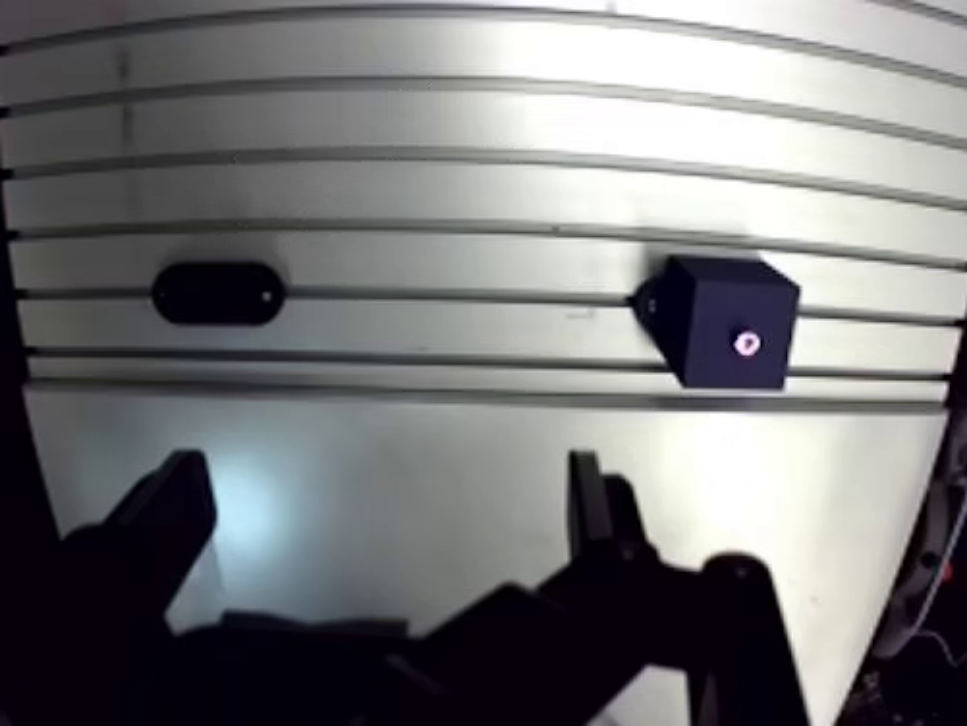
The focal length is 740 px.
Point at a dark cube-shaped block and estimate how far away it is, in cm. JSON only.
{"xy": [724, 302], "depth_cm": 46.2}
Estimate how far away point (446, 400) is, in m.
0.548
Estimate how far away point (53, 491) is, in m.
0.556
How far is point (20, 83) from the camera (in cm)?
44.0
